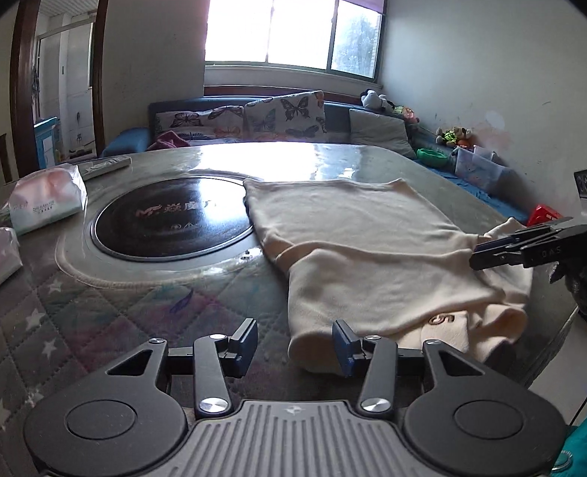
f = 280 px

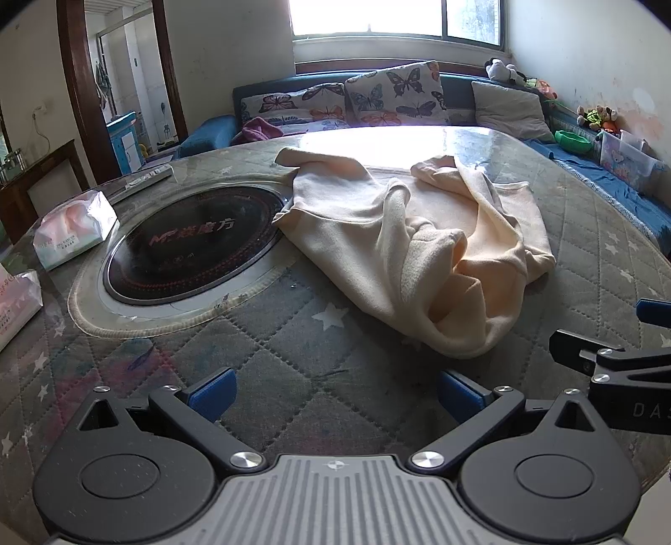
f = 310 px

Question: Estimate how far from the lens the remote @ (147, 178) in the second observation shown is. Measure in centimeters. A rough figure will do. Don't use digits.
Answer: Forty-eight centimetres

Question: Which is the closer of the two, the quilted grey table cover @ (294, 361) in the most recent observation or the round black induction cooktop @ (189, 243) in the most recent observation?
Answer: The quilted grey table cover

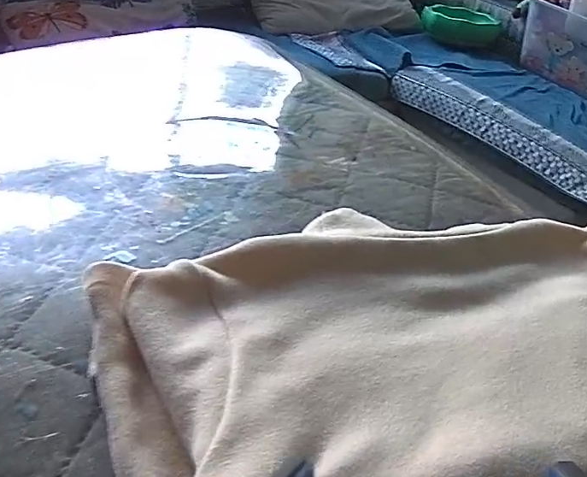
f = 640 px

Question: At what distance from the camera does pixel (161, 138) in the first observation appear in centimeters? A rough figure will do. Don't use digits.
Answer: One hundred forty-six centimetres

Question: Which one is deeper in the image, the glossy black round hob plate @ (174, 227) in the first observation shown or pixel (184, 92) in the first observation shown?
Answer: Pixel (184, 92) in the first observation shown

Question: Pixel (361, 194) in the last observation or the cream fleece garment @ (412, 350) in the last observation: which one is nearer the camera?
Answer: The cream fleece garment @ (412, 350) in the last observation

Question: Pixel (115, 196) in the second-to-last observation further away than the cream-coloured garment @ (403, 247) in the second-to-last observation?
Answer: Yes

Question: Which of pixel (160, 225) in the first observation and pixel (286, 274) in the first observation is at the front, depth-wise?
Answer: Pixel (286, 274) in the first observation

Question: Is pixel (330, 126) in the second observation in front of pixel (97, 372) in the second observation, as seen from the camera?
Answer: No

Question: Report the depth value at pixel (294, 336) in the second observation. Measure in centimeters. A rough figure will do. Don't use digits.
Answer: Twenty-one centimetres

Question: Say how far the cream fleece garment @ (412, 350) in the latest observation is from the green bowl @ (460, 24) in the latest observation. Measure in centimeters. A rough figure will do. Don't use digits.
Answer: One hundred ninety-six centimetres

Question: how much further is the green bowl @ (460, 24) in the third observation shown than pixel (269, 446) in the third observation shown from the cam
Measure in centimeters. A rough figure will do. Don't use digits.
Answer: One hundred seventy-eight centimetres

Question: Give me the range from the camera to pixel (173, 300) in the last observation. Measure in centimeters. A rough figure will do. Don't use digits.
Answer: Twenty-four centimetres

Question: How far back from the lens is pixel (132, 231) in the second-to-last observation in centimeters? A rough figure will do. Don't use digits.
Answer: Thirty-six centimetres

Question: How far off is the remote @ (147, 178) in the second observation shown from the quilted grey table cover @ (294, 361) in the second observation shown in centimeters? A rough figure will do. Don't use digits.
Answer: Fifty centimetres

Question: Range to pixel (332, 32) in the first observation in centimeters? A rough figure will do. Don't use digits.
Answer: Two hundred forty-seven centimetres

